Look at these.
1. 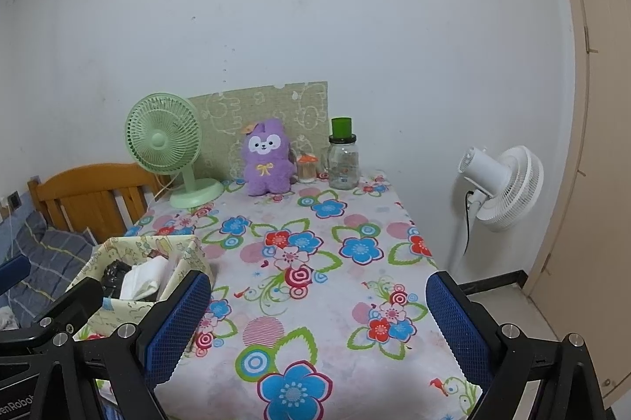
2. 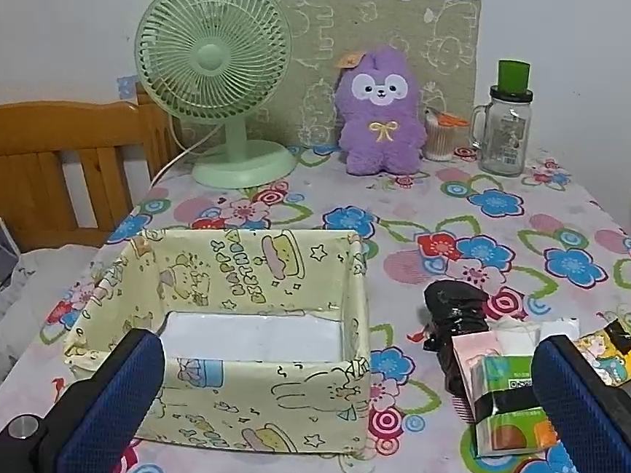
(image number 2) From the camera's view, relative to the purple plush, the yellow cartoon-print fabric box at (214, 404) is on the left.
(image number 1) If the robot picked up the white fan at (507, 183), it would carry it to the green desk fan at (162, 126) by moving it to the left in the frame.
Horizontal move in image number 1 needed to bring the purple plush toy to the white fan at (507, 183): right.
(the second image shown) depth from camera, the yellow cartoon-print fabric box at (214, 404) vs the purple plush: closer
